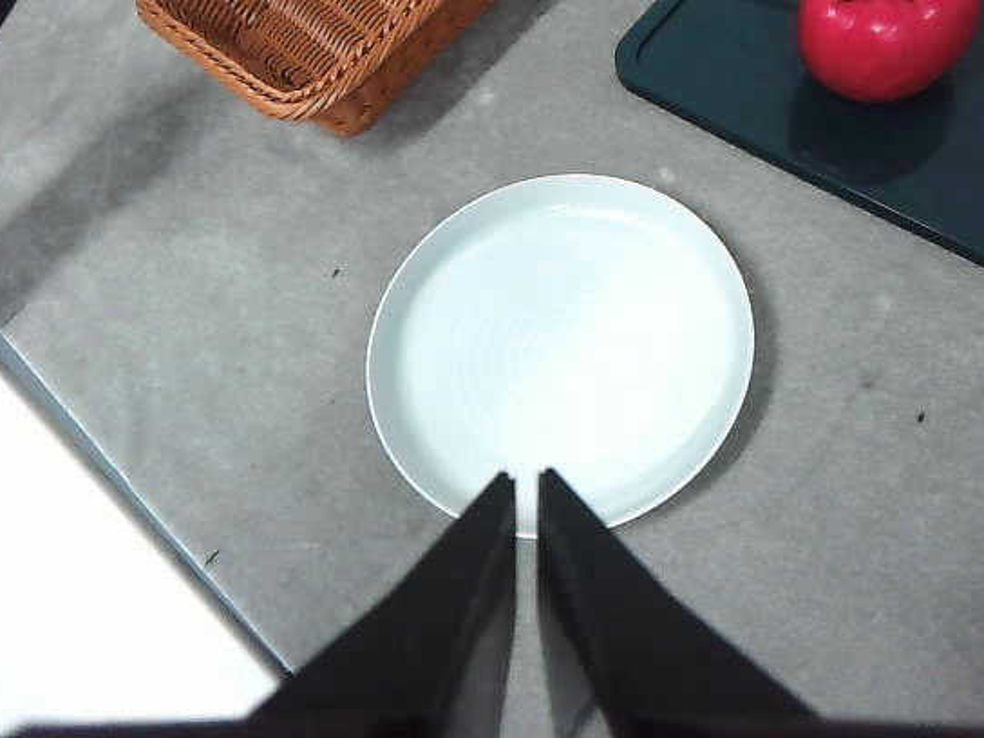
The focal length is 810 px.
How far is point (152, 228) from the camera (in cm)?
50.6
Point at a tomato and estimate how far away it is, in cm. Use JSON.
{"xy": [892, 4], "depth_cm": 36.3}
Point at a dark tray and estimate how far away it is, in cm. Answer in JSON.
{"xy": [972, 163], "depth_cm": 38.6}
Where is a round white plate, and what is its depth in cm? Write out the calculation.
Pixel: (567, 326)
Opposite edges: (368, 381), (751, 325)
Span in the image = sqrt((751 - 368)^2 + (381 - 325)^2) = 387 px
Actual span ≈ 18.3 cm
Distance from the camera = focal length * actual span / span in the image = 810 * 18.3 / 387 = 38.3 cm
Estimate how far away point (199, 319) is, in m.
0.47
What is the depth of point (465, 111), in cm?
48.6
